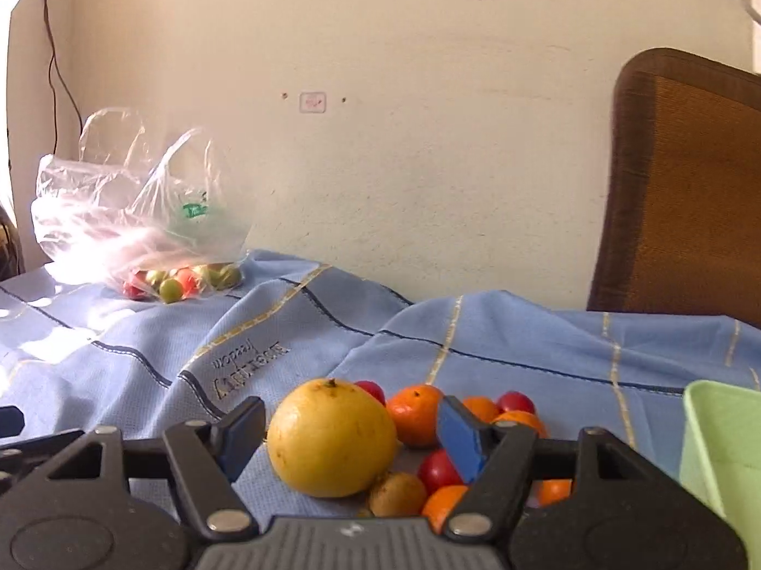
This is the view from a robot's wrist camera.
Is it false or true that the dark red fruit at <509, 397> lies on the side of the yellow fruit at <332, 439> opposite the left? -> true
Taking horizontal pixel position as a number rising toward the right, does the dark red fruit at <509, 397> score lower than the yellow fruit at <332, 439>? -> no
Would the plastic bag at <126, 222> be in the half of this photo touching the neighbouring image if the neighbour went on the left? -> yes
